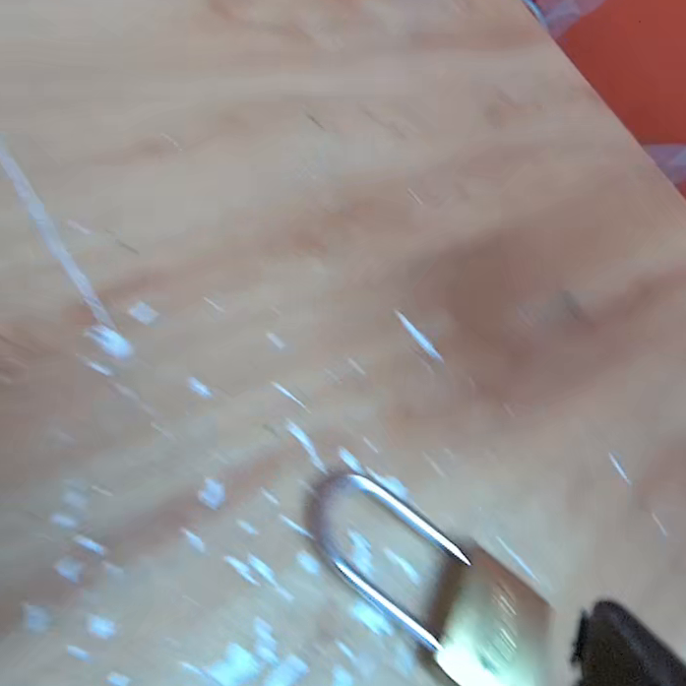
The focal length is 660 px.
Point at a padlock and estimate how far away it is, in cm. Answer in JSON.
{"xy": [488, 645], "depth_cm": 28.2}
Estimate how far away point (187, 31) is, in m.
0.444
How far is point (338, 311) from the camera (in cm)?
36.8
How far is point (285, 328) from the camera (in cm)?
34.8
